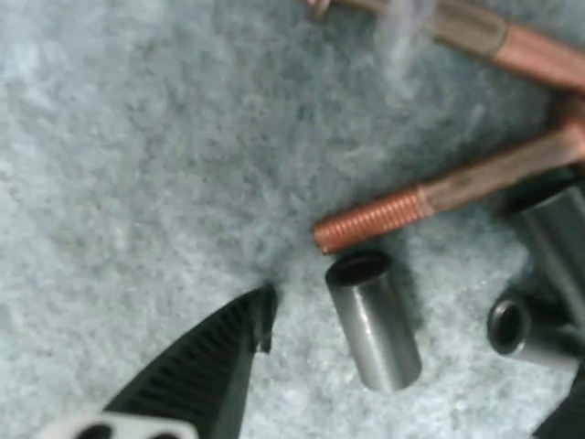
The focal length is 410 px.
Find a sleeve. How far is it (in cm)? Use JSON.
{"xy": [372, 320], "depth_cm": 11.1}
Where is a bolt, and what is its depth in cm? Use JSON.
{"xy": [438, 200], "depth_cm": 10.5}
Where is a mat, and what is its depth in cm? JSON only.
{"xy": [137, 137], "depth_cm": 10.8}
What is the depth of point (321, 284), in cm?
12.4
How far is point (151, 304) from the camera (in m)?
0.126
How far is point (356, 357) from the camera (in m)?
0.118
